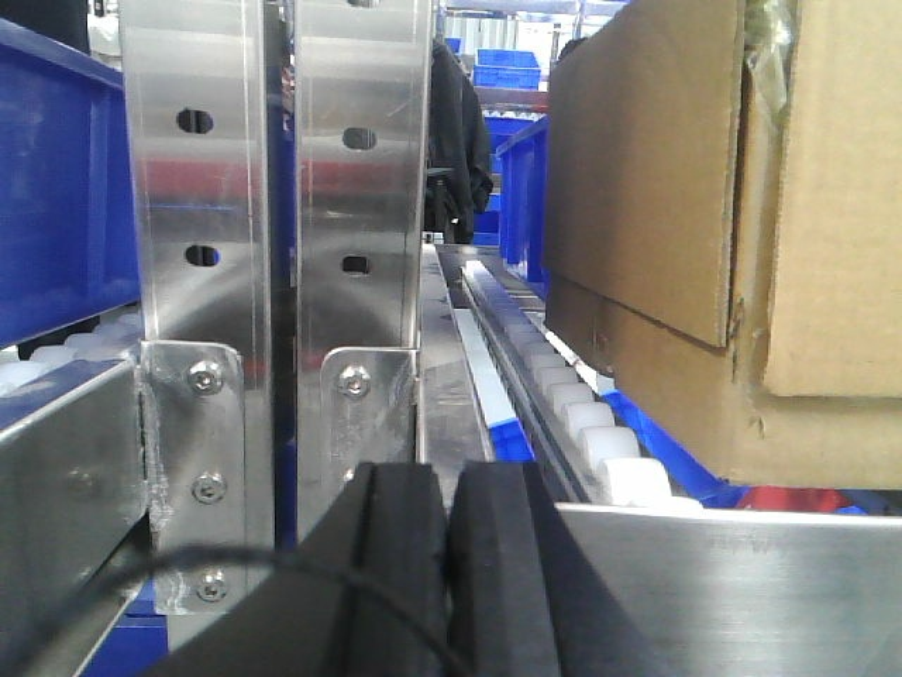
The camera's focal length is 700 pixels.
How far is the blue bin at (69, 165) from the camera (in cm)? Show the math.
Real size ≈ 17.2 cm
Opposite edges: (69, 48), (69, 325)
Size in pixels = 325 - 48 = 277 px
Distance = focal length × real size / size in pixels = 700 × 17.2 / 277 = 43.5 cm
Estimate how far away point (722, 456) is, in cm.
26.8
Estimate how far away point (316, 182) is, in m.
0.267
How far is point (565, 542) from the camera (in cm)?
9.3
